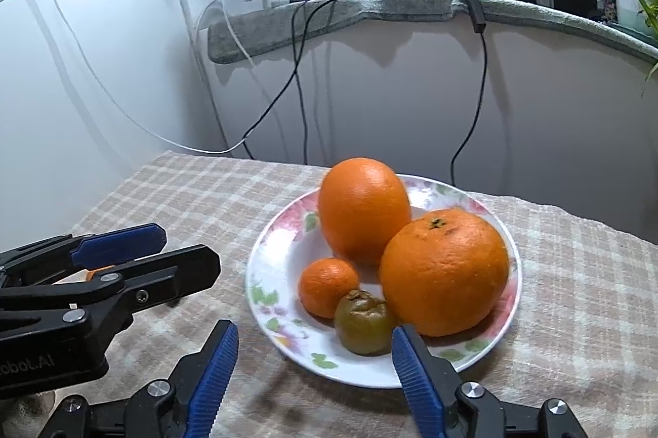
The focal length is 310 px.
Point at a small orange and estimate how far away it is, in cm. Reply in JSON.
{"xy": [325, 279], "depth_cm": 17.9}
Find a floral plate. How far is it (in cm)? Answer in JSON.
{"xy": [291, 241], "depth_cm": 23.3}
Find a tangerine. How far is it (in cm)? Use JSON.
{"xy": [365, 206], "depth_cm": 18.9}
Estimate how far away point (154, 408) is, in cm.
6.5
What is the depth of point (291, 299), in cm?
19.8
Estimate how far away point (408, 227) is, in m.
0.17
